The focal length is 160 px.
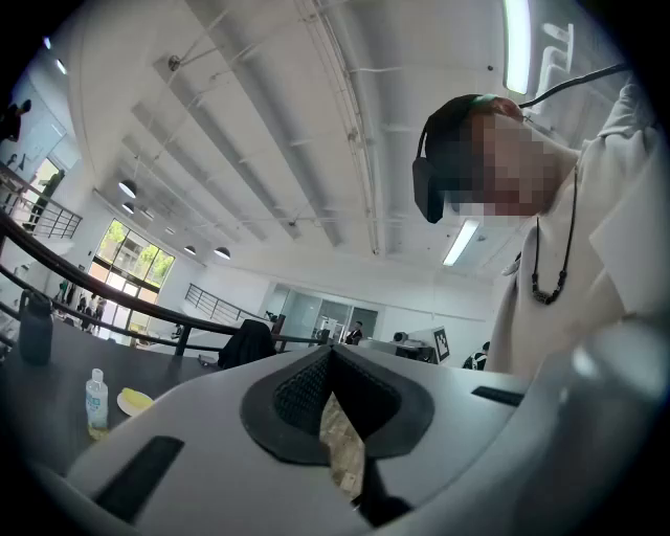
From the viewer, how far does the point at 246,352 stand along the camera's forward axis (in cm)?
96.2

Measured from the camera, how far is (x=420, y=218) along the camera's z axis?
2.501 meters

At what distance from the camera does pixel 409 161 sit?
1.723m

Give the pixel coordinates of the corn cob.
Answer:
(135, 398)

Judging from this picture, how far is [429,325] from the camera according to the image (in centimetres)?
305.9

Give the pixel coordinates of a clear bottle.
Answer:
(96,400)

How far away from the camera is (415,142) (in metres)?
1.490

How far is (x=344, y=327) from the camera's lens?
4.109 m
